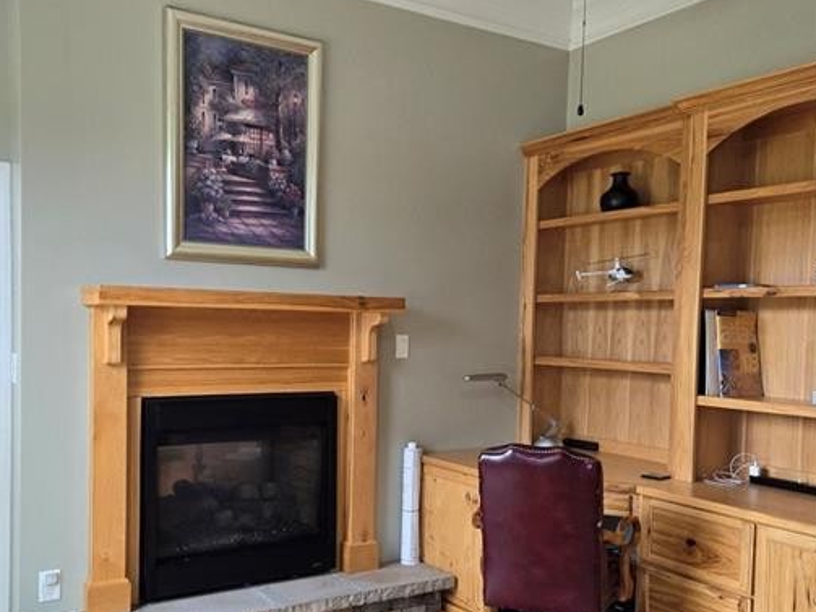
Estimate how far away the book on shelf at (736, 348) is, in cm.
349.6
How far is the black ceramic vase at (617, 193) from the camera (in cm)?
405.9
